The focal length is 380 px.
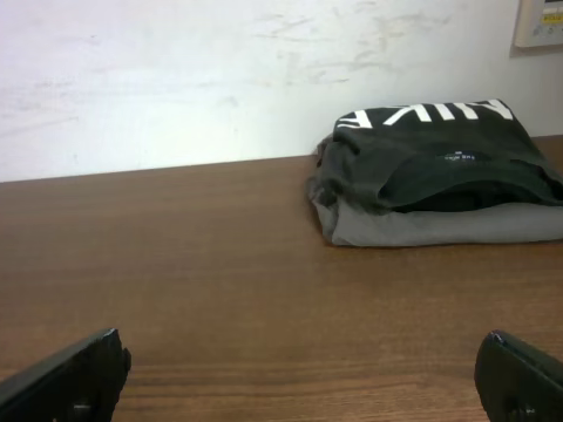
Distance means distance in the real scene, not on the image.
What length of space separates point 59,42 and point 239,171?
0.304 m

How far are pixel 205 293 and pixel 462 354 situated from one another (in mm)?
226

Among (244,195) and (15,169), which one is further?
(15,169)

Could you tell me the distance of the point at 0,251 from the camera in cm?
46.8

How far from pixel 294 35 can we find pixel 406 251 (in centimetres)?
33.9

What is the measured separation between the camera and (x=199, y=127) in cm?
60.2

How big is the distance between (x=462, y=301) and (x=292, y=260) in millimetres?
164

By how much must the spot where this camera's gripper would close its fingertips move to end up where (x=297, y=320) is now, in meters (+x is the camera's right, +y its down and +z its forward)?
(0.009, 0.058, 0.227)

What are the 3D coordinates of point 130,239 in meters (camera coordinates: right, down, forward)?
(-0.178, 0.034, 0.460)

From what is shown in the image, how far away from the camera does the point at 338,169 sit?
0.406 metres

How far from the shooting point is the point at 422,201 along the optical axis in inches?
14.81

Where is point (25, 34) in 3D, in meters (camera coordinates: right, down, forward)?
(-0.351, -0.242, 0.534)

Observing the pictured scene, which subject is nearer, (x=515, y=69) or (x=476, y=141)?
(x=476, y=141)

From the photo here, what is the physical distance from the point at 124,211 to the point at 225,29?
284mm

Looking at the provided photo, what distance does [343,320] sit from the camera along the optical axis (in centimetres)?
31.6

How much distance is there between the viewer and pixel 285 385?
0.888 feet

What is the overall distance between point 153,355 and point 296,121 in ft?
1.326

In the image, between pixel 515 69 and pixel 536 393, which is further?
pixel 515 69

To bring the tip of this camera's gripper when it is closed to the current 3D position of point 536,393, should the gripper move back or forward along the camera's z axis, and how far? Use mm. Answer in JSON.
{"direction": "back", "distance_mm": 25}

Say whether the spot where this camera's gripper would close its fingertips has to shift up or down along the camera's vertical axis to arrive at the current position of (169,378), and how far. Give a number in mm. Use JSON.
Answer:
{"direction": "down", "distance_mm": 90}

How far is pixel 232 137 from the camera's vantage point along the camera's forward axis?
610 mm

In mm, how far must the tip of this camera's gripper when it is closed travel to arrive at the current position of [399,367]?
210

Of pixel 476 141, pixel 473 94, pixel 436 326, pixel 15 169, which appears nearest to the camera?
pixel 436 326

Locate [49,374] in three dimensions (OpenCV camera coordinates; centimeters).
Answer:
(-4.2, 3.0, 7.0)

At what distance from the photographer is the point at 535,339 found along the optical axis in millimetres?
278

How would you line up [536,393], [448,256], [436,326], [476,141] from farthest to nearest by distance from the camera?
1. [476,141]
2. [448,256]
3. [436,326]
4. [536,393]

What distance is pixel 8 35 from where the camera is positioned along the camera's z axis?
0.536 meters
